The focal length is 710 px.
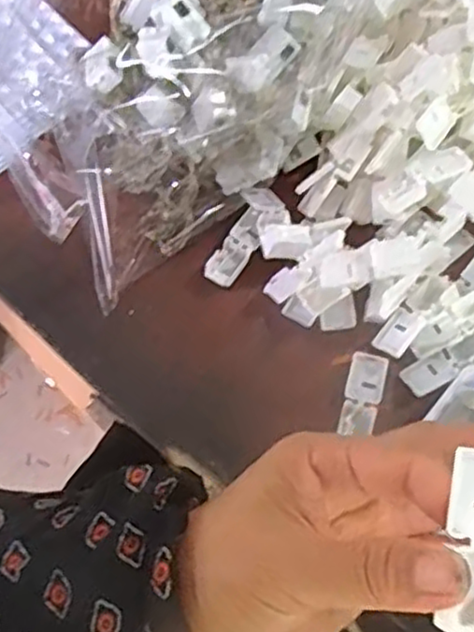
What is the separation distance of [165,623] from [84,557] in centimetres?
3.7

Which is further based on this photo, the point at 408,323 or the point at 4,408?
the point at 4,408

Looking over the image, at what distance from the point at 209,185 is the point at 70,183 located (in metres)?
0.089

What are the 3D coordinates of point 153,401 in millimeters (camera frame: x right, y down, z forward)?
(-47, 48, 405)

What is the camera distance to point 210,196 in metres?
0.432

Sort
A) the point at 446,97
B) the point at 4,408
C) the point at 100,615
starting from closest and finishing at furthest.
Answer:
the point at 100,615 < the point at 446,97 < the point at 4,408

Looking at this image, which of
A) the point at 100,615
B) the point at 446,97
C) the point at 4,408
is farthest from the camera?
the point at 4,408

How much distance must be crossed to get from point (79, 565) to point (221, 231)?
22.9cm

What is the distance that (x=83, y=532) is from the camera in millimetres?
260

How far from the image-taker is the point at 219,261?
0.423 meters

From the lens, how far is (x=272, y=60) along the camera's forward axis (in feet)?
1.256

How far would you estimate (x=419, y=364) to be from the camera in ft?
1.302

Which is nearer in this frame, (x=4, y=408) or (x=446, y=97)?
(x=446, y=97)

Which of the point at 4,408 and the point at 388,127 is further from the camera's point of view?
the point at 4,408

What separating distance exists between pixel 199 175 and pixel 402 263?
0.440 feet

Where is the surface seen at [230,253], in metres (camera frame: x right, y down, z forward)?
(-0.004, -0.038, 0.426)

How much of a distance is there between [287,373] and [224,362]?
3.7cm

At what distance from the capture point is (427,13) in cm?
43.7

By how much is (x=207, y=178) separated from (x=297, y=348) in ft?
0.390

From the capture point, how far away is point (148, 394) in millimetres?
406

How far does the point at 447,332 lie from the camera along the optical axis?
393 mm

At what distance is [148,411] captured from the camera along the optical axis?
403 millimetres

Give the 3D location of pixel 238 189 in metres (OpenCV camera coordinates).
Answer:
(0.001, -0.078, 0.432)
